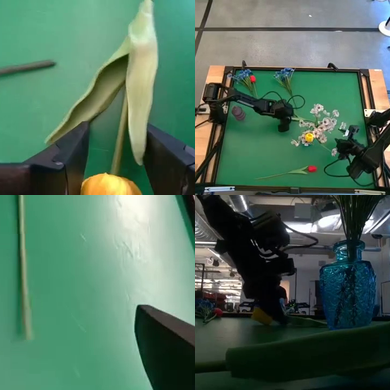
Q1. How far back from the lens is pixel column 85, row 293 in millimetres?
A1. Looks like 319 mm.

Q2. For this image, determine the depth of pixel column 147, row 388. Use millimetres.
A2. I'd estimate 361 mm.

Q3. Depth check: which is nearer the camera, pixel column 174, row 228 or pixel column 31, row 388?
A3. Pixel column 31, row 388 is nearer.

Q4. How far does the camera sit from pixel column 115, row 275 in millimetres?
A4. 363 mm, roughly.

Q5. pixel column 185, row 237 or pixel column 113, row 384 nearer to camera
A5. It's pixel column 113, row 384.

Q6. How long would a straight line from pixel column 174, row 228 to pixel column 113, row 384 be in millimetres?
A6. Estimated: 288 mm.

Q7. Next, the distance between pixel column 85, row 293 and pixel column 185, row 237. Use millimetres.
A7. ~271 mm

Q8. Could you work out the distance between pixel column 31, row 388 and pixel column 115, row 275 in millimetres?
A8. Somewhere around 167 mm.

